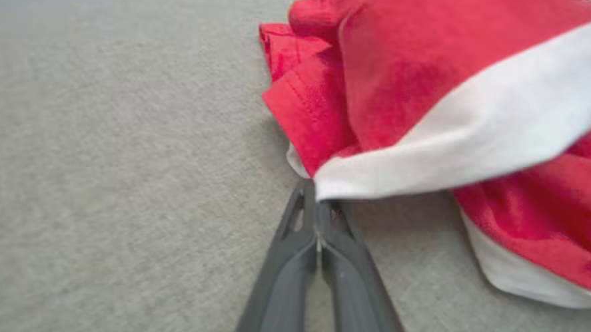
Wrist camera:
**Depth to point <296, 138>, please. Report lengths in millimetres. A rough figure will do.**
About 120 mm

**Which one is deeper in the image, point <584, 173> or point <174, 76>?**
Point <174, 76>

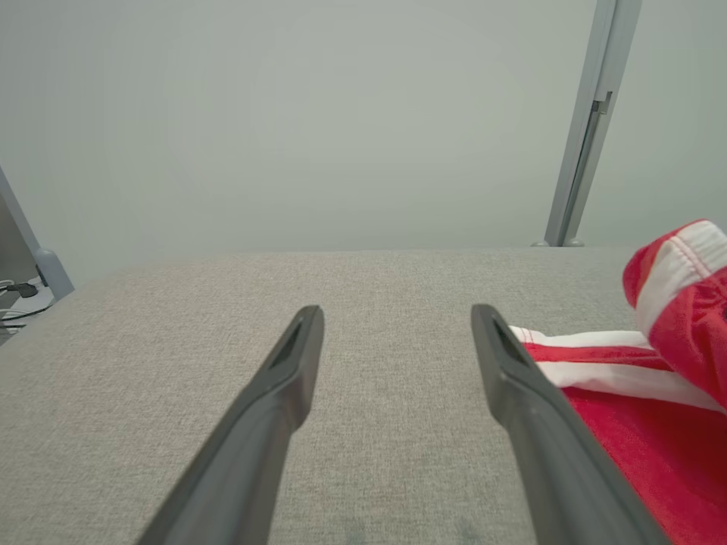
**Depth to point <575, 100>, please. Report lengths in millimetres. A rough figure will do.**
About 551 mm

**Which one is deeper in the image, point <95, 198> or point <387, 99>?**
Point <95, 198>

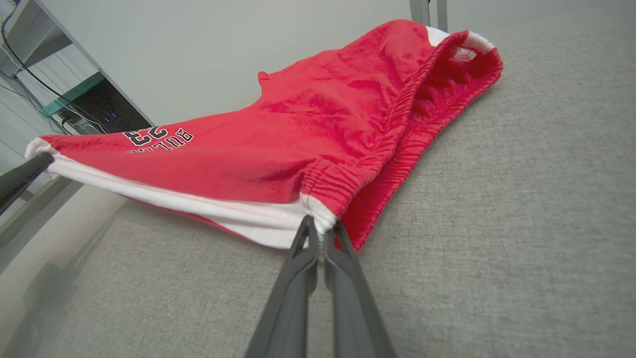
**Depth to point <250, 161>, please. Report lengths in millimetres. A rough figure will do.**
About 139 mm

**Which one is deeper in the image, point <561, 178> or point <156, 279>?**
Point <156, 279>

